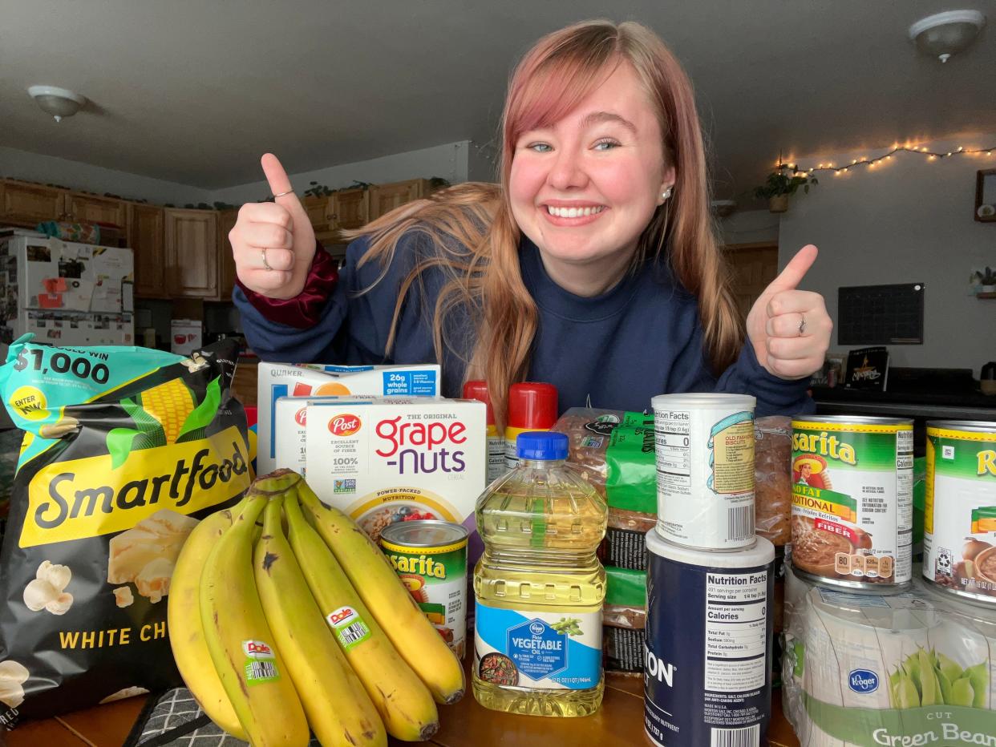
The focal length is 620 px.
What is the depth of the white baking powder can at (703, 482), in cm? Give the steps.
Opposite edges: (703, 393), (703, 550)
True size ≈ 12.5 cm
Size in pixels = 550 − 393 = 157 px
Distance from the camera = focal length × true size ÷ size in pixels = 620 × 12.5 ÷ 157 = 49.4 cm
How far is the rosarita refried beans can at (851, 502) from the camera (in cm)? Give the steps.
Opposite edges: (851, 416), (851, 587)
True size ≈ 13.9 cm
Size in pixels = 587 − 416 = 171 px
Distance from the camera = focal length × true size ÷ size in pixels = 620 × 13.9 ÷ 171 = 50.4 cm
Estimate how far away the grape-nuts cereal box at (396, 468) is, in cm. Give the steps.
Opposite edges: (305, 468), (486, 468)
True size ≈ 19.9 cm
Size in pixels = 486 − 305 = 181 px
Distance from the camera = focal length × true size ÷ size in pixels = 620 × 19.9 ÷ 181 = 68.2 cm
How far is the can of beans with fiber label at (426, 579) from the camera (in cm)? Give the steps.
Opposite edges: (459, 525), (459, 658)
True size ≈ 12.8 cm
Size in pixels = 658 − 525 = 133 px
Distance from the camera = focal length × true size ÷ size in pixels = 620 × 12.8 ÷ 133 = 59.7 cm
